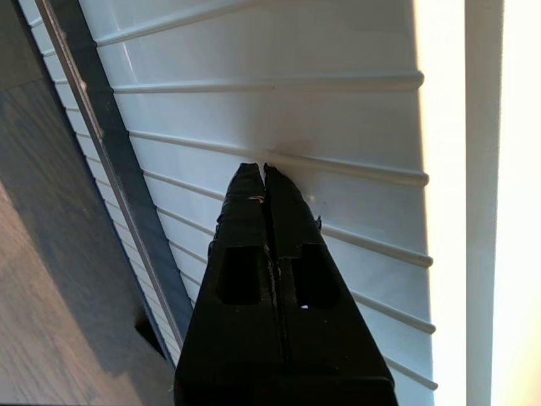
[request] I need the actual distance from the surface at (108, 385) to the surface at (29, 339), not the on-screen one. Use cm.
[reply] 14 centimetres
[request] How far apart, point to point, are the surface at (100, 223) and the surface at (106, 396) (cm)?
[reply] 24 centimetres
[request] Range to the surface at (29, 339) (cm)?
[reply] 43 centimetres
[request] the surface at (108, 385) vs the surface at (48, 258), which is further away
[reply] the surface at (108, 385)
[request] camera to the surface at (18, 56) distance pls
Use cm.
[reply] 37 centimetres
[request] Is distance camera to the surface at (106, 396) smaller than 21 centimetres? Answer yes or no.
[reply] no
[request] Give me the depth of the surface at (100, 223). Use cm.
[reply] 46 centimetres
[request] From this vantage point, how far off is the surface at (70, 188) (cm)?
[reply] 43 centimetres
